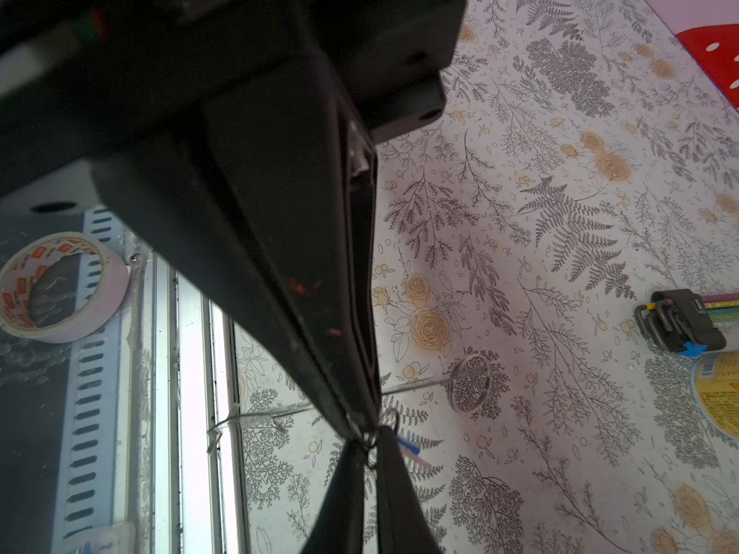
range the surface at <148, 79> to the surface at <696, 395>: 17 in
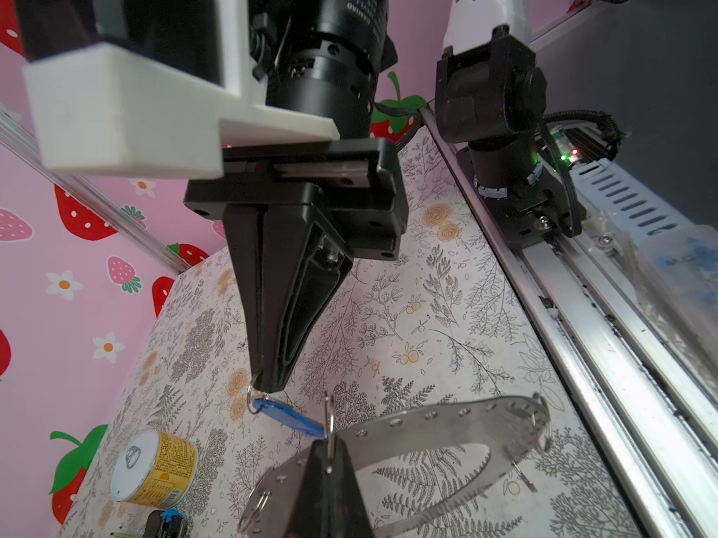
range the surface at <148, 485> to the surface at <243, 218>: 14 in
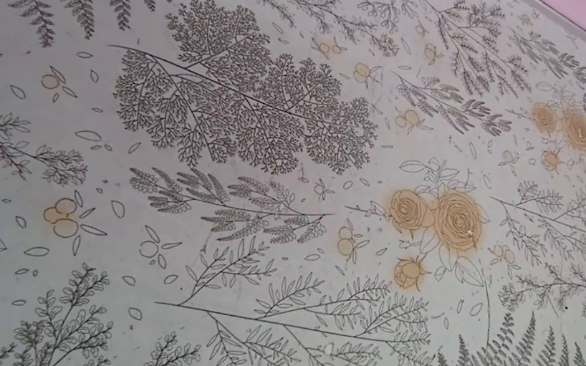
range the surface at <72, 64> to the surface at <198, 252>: 4 in
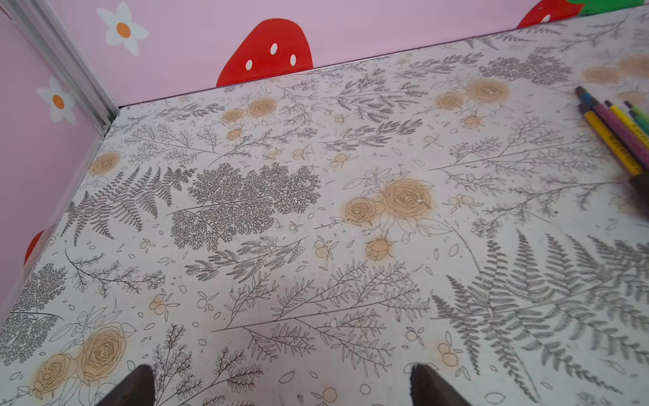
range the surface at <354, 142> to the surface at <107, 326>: 11 in
